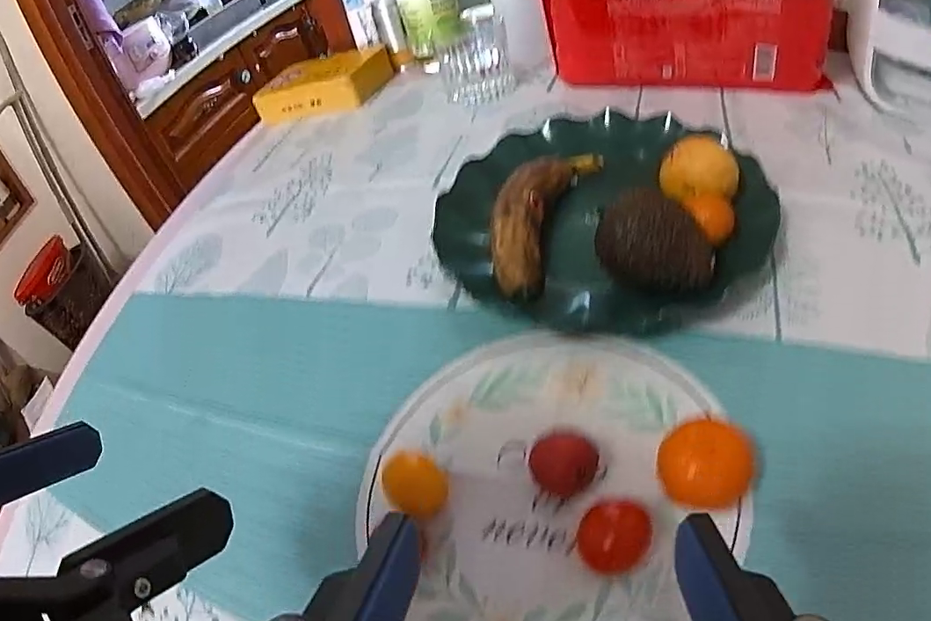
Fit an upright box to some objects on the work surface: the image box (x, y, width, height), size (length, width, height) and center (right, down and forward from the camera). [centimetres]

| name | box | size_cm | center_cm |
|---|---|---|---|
| red tomato | [576, 500, 76, 75] | [3.1, 3.0, 2.6] | [6.5, 10.2, 21.6] |
| red tomato | [528, 430, 72, 69] | [3.1, 2.5, 3.1] | [4.7, 7.7, 24.3] |

